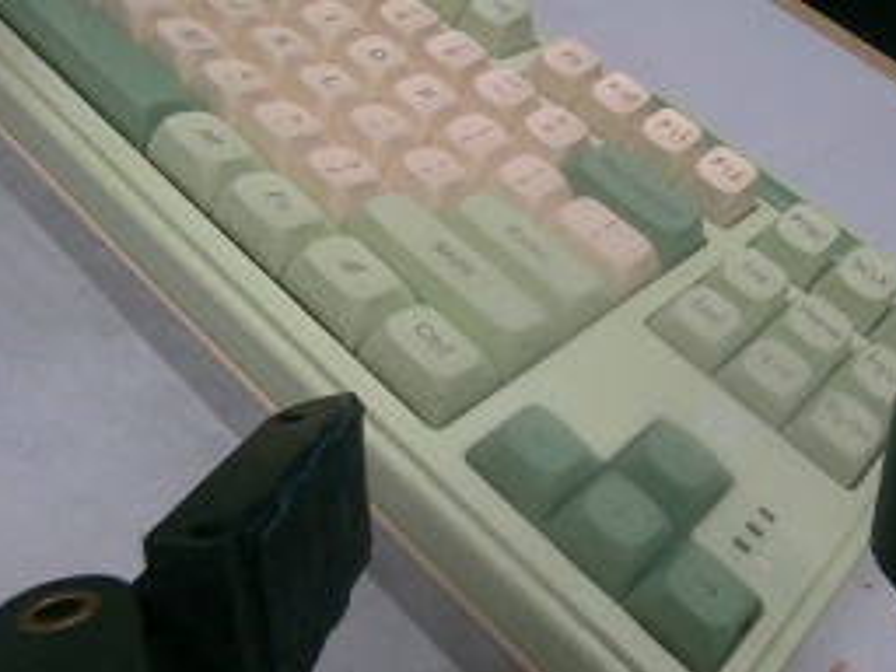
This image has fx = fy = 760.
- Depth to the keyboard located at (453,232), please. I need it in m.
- The camera is 0.172 metres from the keyboard located at (453,232).
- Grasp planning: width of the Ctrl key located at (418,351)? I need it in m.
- About 0.022 metres.
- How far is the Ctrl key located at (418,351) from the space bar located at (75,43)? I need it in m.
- I get 0.113 metres.
